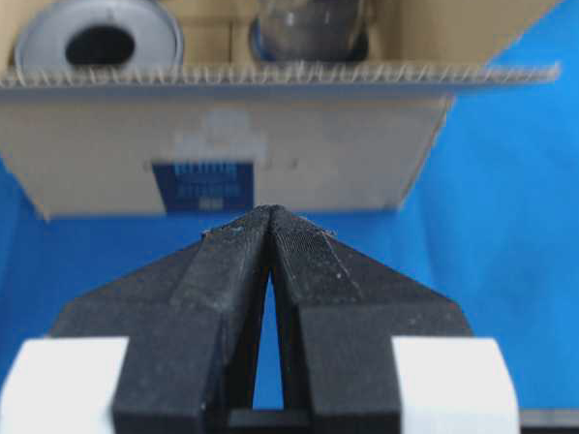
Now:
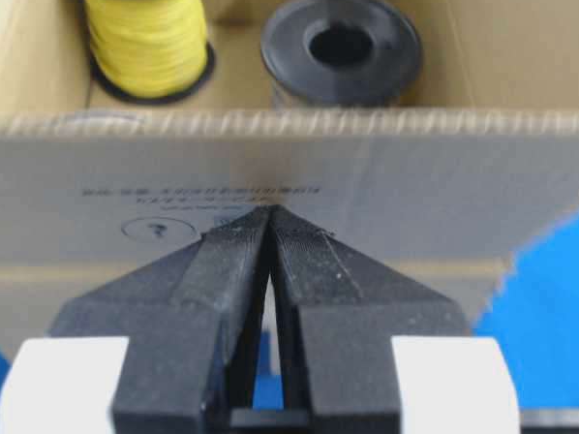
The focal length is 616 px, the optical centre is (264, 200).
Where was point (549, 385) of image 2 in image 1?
[488, 226]
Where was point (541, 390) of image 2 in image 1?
[481, 231]
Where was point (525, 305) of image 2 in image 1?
[472, 164]
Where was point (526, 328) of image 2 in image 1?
[471, 182]
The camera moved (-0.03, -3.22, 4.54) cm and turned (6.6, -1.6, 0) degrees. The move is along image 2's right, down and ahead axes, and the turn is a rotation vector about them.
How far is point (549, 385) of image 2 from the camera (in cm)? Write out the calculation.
Same point in image 1: (488, 226)
Lens distortion: small
Without the rotation = (488, 226) rotated by (-6.6, 1.6, 0) degrees = (510, 298)
Disparity in y = 298 − 385 = -87 px
Pixels from centre = 298 − 200 = 98 px
Depth = (focal length × move down − pixels from centre × move ahead) ÷ disparity = (616 × (-3.22) − 98 × 4.54) ÷ (-87) = (-1983.52 − 444.92) ÷ (-87) = -2428.44 ÷ (-87) = 27.9 cm
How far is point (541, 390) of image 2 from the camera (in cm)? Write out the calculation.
Same point in image 1: (481, 231)
Lens distortion: small
Without the rotation = (481, 231) rotated by (-6.6, 1.6, 0) degrees = (503, 304)
Disparity in y = 304 − 390 = -86 px
Pixels from centre = 304 − 200 = 104 px
Depth = (focal length × move down − pixels from centre × move ahead) ÷ disparity = (616 × (-3.22) − 104 × 4.54) ÷ (-86) = (-1983.52 − 472.16) ÷ (-86) = -2455.68 ÷ (-86) = 28.6 cm
